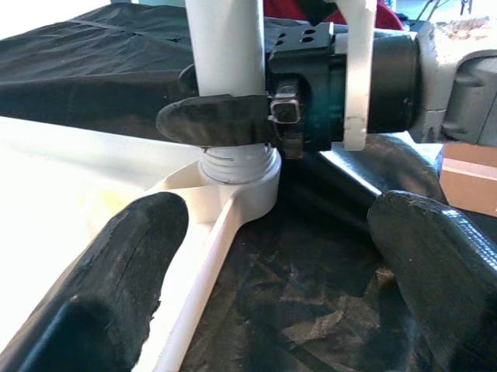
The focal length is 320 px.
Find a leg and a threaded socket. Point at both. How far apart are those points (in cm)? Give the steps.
Leg: at (224, 46), depth ≈ 14.7 cm
Threaded socket: at (240, 173), depth ≈ 17.8 cm
Gap across the image ≈ 5.8 cm
Depth gap = 17.8 - 14.7 = 3.1 cm
Total distance = √(gap across the image² + depth gap²) = √(5.8² + 3.1²) = 6.6 cm
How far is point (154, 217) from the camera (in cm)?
7.7
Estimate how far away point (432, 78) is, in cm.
12.4
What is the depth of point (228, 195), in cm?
17.8
